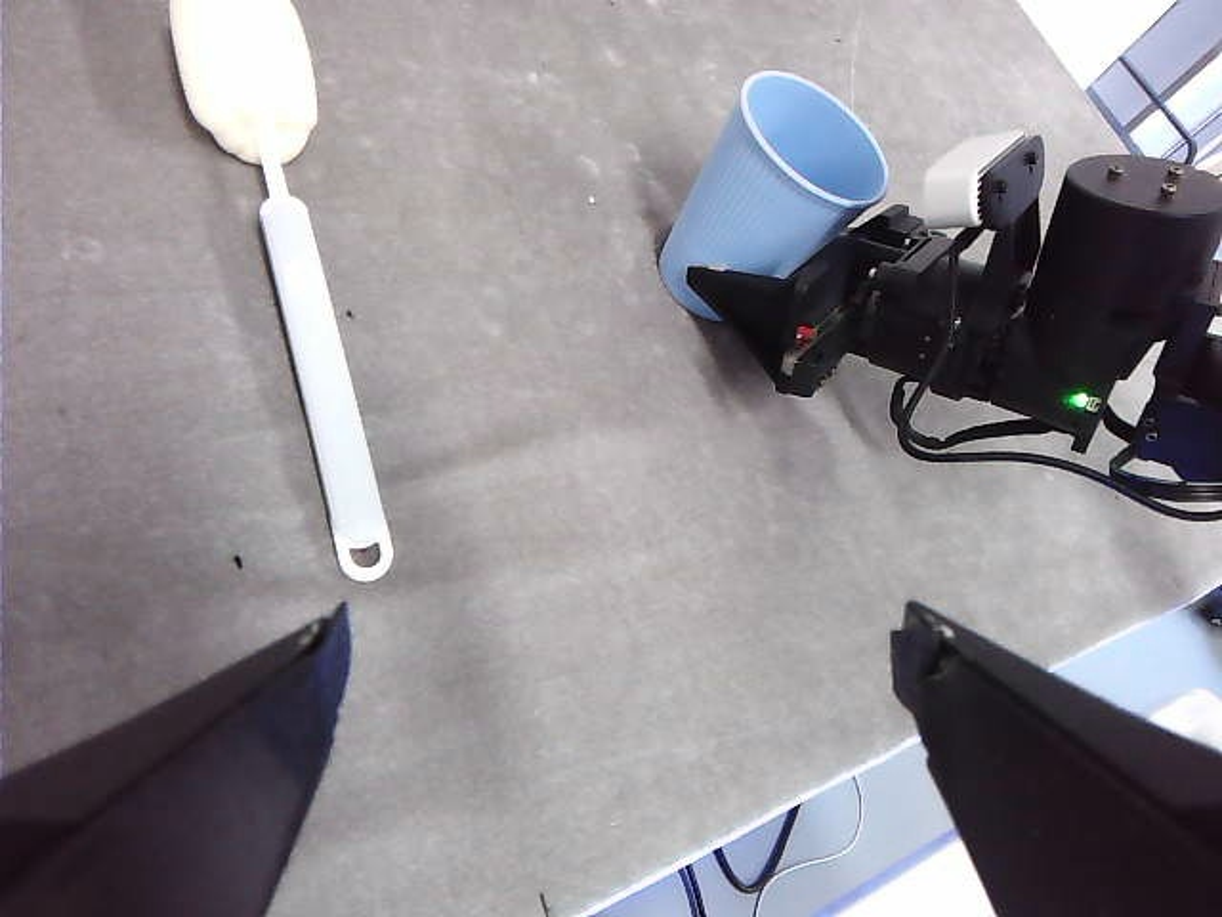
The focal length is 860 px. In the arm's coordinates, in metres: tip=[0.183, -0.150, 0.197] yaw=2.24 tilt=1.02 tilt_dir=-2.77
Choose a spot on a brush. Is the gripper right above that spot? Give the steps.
Brush: at (314, 362)
Spot straight below the gripper: (364, 852)
Offset right in the image ≈ -0.052 m
Offset up in the image ≈ 0.166 m
Image right, in the arm's axes = (cos(yaw), sin(yaw)) = (cos(2.24), sin(2.24)) = (-0.620, 0.784)
Image up, in the arm's axes = (-sin(yaw), cos(yaw)) = (-0.784, -0.620)
Move = offset right · image right + offset up · image up = -0.052 · (-0.620, 0.784) + 0.166 · (-0.784, -0.620) = (-0.098, -0.144) m
New position = tip + move = (0.183, -0.150) + (-0.098, -0.144) = (0.085, -0.294) m
Length of the move = √((-0.098)² + (-0.144)²) = 0.174 m
Lined up (within 0.02 m)? 0.174 ≥ 0.02, so no
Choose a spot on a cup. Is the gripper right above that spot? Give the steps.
Cup: at (783, 174)
Spot straight below the gripper: (364, 852)
Offset right in the image ≈ 0.104 m
Offset up in the image ≈ 0.246 m
Image right, in the arm's axes = (cos(yaw), sin(yaw)) = (cos(2.24), sin(2.24)) = (-0.620, 0.784)
Image up, in the arm's axes = (-sin(yaw), cos(yaw)) = (-0.784, -0.620)
Move = offset right · image right + offset up · image up = 0.104 · (-0.620, 0.784) + 0.246 · (-0.784, -0.620) = (-0.257, -0.071) m
New position = tip + move = (0.183, -0.150) + (-0.257, -0.071) = (-0.074, -0.221) m
Length of the move = √((-0.257)² + (-0.071)²) = 0.267 m
Lined up (within 0.02 m)? 0.267 ≥ 0.02, so no
